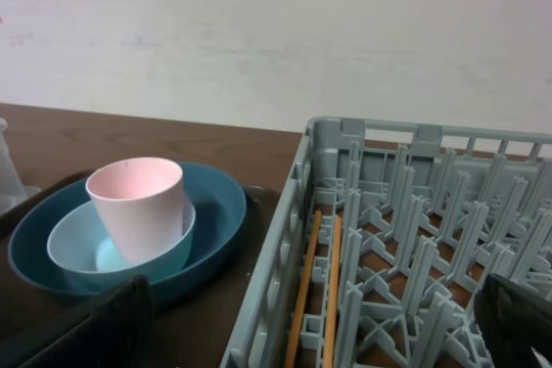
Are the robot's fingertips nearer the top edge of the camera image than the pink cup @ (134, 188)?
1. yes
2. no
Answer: 2. no
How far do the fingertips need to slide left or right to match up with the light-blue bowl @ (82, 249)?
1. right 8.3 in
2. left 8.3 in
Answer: 2. left 8.3 in
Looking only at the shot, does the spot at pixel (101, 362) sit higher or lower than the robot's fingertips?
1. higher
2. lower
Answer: 2. lower
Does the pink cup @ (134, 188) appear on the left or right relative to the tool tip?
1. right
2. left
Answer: 2. left
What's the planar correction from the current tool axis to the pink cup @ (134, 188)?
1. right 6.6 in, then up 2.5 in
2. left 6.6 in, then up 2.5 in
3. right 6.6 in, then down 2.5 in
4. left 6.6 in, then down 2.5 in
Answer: 4. left 6.6 in, then down 2.5 in
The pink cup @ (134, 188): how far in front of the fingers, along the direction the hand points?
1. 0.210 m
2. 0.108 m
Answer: 1. 0.210 m
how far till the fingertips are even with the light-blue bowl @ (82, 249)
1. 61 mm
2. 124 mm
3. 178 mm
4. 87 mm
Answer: 3. 178 mm
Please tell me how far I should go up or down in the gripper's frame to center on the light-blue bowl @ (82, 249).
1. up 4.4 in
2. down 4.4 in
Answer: 2. down 4.4 in
